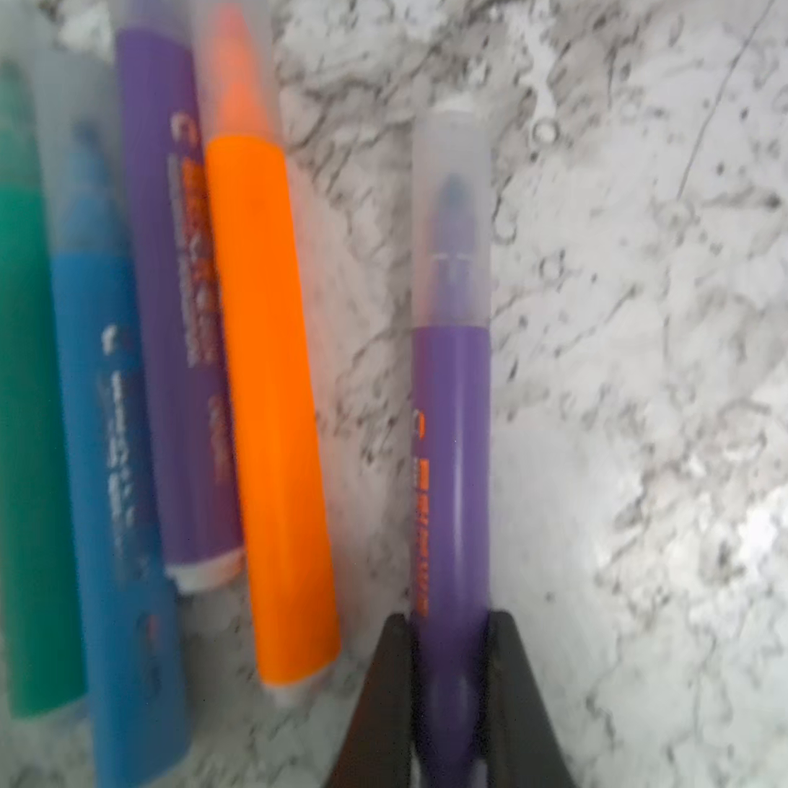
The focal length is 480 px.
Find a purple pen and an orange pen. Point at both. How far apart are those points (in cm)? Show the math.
Purple pen: at (169, 326), depth ≈ 9.1 cm
Orange pen: at (232, 28), depth ≈ 9.5 cm
Gap in the image plane ≈ 5.6 cm
Depth gap = 9.5 - 9.1 = 0.4 cm
Total distance = √(gap in the image plane² + depth gap²) = √(5.6² + 0.4²) = 5.6 cm
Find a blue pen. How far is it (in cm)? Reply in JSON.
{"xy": [136, 684], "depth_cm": 8.9}
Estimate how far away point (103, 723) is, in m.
0.09
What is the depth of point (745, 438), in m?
0.10
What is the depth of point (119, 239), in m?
0.09
